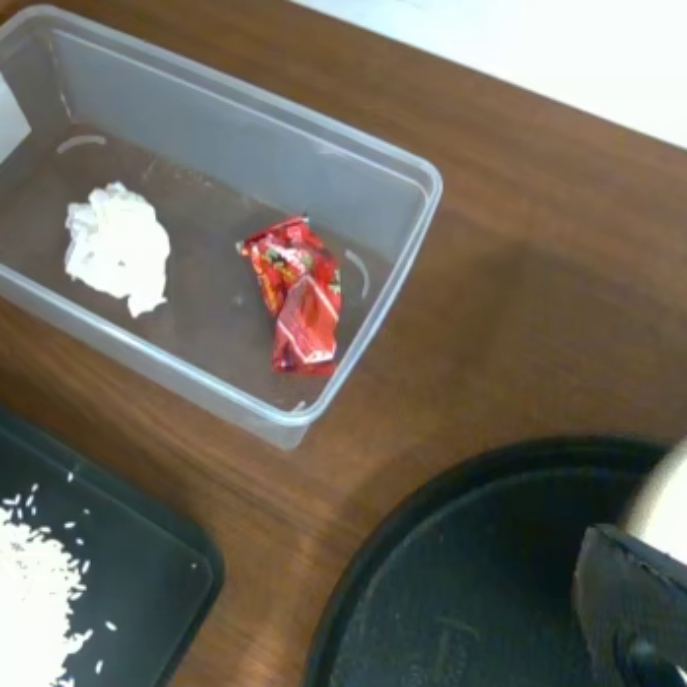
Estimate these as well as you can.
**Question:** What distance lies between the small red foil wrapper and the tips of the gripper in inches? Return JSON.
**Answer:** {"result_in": 13.5}

